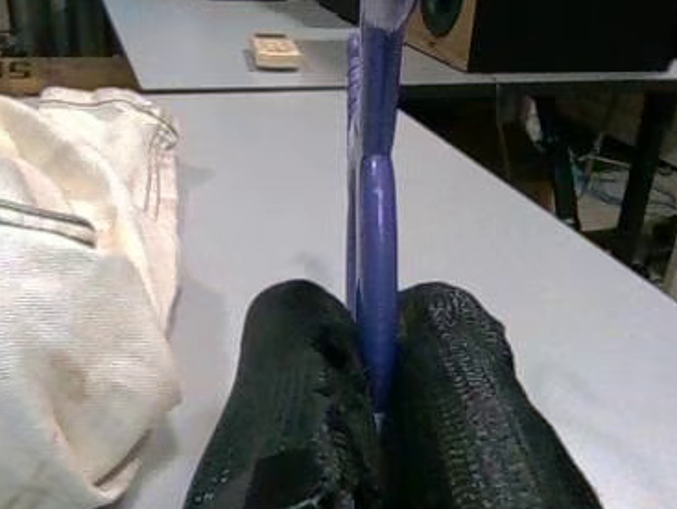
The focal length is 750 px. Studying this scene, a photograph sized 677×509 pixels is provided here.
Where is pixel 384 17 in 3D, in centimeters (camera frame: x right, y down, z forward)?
(0.5, -2.4, 7.6)

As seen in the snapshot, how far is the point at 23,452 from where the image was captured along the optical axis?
0.592 ft

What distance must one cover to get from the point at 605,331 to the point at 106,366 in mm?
249

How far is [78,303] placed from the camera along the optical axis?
19.6 cm

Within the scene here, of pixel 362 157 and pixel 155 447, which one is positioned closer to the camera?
pixel 362 157

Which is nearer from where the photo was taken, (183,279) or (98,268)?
(98,268)

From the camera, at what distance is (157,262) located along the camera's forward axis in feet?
1.051

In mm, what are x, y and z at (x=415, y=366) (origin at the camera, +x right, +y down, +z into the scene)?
(8, 11, 77)

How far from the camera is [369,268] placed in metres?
0.086

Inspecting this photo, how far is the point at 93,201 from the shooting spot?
1.045ft

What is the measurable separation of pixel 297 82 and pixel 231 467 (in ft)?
2.358

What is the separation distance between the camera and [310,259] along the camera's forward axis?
0.394 meters

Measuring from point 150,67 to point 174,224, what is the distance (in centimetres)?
42.0

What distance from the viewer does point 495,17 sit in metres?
0.808

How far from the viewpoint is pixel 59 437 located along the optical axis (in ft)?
0.607

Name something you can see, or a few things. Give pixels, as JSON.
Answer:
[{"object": "hanger", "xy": [379, 83]}]

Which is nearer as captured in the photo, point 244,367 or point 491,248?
point 244,367

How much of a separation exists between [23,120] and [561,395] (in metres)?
0.282
